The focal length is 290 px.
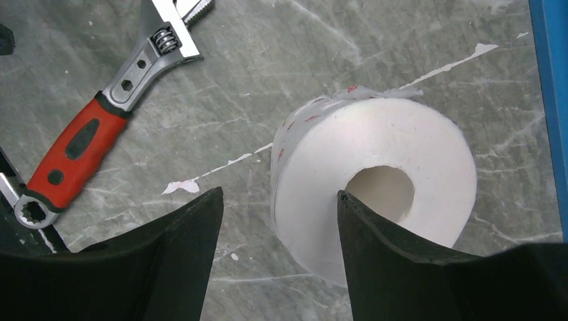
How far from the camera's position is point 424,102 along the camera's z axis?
10.37 inches

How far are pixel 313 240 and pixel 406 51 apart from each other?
7.53 inches

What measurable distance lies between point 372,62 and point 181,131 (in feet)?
0.58

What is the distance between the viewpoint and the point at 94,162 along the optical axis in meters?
0.24

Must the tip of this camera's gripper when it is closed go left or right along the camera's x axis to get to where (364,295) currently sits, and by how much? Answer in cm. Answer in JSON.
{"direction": "right", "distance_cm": 3.0}

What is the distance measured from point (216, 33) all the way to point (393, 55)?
0.502ft

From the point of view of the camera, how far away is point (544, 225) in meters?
0.30

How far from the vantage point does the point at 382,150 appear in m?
0.15

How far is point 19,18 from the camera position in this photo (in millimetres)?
227

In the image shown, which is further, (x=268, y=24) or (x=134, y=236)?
(x=268, y=24)

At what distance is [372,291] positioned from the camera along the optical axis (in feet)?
0.27

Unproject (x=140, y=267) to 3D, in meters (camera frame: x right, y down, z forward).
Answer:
(-0.035, 0.026, 0.069)

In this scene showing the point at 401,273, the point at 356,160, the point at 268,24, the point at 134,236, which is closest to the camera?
the point at 401,273

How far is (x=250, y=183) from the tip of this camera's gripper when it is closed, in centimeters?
12.0

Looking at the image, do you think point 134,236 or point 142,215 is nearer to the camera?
point 134,236

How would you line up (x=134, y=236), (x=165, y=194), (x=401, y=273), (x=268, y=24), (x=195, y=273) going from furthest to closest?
(x=165, y=194) > (x=268, y=24) > (x=195, y=273) > (x=134, y=236) > (x=401, y=273)

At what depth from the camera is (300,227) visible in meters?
0.15

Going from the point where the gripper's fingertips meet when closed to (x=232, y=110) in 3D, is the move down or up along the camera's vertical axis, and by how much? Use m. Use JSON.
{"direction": "up", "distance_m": 0.061}

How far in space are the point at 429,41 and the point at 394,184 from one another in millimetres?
163

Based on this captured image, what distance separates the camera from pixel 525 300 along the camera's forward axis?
0.03m

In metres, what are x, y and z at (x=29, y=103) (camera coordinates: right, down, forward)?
(-0.216, -0.047, 0.239)

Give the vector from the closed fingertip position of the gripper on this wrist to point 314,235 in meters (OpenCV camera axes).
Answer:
(0.019, 0.022, 0.006)

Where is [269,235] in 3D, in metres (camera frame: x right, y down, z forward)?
(-0.019, 0.073, 0.277)

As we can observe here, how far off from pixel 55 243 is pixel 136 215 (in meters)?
0.08

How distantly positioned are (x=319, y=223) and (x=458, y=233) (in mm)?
80

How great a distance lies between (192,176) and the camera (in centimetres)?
26.1

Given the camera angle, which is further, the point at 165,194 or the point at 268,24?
the point at 165,194
